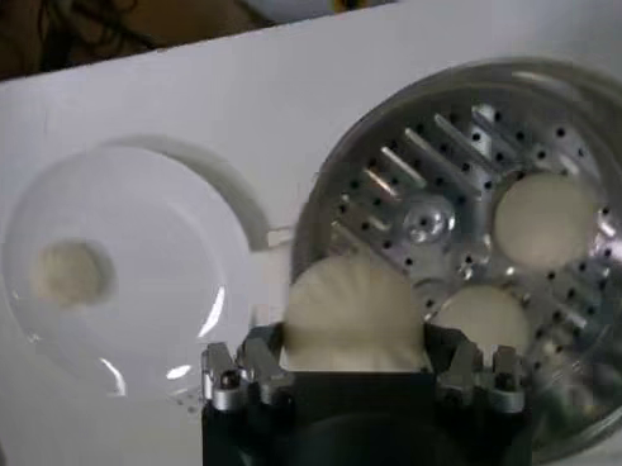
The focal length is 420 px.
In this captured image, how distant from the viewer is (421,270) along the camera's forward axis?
354 millimetres

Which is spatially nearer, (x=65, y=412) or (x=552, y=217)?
(x=552, y=217)

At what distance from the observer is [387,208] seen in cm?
34.9

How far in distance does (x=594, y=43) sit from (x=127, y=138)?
0.55 m

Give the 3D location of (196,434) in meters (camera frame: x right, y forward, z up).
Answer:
(-0.159, 0.585, -0.282)

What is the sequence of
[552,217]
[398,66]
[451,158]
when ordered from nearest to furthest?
[552,217] → [451,158] → [398,66]

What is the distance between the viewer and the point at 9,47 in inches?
47.37

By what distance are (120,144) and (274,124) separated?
186mm

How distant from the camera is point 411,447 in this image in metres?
0.12

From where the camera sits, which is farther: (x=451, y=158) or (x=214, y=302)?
(x=214, y=302)

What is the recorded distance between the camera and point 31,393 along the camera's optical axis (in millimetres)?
590

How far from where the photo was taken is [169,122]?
497 mm

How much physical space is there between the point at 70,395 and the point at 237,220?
1.171 ft

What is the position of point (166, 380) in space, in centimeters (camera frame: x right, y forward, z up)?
(-19.1, 55.9, -19.6)

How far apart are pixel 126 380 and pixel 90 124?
33.2 centimetres

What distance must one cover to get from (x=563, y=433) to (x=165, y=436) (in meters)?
0.51

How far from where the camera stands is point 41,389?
1.928 feet

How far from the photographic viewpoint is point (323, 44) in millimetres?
466

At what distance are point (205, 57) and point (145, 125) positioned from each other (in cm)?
10.8

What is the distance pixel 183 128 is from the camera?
19.57 inches

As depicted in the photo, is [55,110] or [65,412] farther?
[65,412]

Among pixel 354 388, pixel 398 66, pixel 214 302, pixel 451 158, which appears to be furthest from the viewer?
pixel 214 302

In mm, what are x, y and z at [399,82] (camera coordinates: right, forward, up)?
(102, 468, 171)
